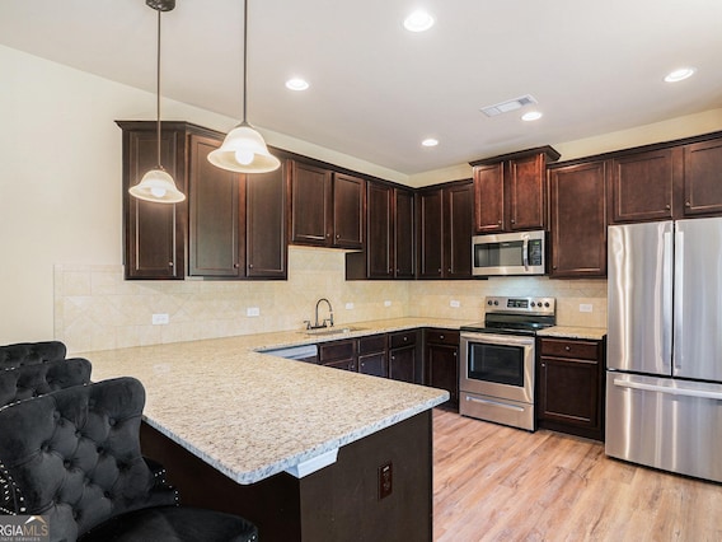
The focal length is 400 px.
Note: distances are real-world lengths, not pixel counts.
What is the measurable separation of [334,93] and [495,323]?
2776mm

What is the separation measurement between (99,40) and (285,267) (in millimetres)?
1927

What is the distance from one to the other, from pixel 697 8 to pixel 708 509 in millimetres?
2900

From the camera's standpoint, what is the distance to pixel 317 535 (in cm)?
130

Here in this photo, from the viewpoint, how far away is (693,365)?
2.79 metres

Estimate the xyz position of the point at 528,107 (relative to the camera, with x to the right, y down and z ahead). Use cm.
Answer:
(137, -134, 327)

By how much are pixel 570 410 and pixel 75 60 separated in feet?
15.2

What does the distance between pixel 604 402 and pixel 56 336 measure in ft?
13.7

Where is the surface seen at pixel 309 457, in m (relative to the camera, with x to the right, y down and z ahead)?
(-0.15, 0.54, 1.17)

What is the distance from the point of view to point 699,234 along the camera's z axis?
9.06ft

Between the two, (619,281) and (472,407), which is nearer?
(619,281)

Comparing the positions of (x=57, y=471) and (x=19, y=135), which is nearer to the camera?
(x=57, y=471)

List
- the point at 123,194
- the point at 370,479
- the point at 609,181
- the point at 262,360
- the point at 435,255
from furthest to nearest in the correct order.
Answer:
the point at 435,255 > the point at 609,181 > the point at 123,194 > the point at 262,360 > the point at 370,479

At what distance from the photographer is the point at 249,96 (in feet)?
10.3

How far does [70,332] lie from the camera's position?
9.07ft

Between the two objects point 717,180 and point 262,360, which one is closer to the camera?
point 262,360

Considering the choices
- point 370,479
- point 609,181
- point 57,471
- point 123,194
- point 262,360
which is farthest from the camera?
point 609,181

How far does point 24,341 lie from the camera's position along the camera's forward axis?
2.61 m

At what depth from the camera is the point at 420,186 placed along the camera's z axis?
5496 mm

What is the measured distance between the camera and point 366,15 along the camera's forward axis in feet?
7.11

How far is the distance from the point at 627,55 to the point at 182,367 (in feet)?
10.8

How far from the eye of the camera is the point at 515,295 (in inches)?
176

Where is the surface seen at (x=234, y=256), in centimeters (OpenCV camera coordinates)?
(-98, -11, 318)
